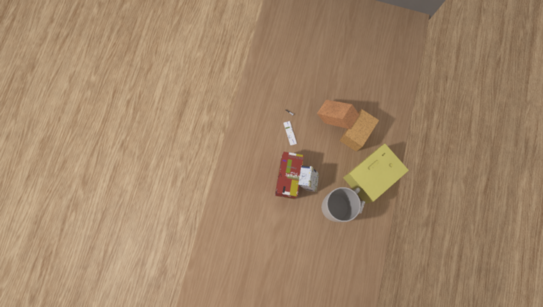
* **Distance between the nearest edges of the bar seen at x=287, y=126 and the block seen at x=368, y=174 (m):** 0.169 metres
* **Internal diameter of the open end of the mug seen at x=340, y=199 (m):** 0.086 metres
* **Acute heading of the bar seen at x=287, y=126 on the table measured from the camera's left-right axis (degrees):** 74°
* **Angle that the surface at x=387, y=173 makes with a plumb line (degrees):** 90°
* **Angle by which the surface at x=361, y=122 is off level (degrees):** 0°
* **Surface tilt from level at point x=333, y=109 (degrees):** 46°
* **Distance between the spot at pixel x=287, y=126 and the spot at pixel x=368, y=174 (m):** 0.273 metres
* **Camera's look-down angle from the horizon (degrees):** 77°
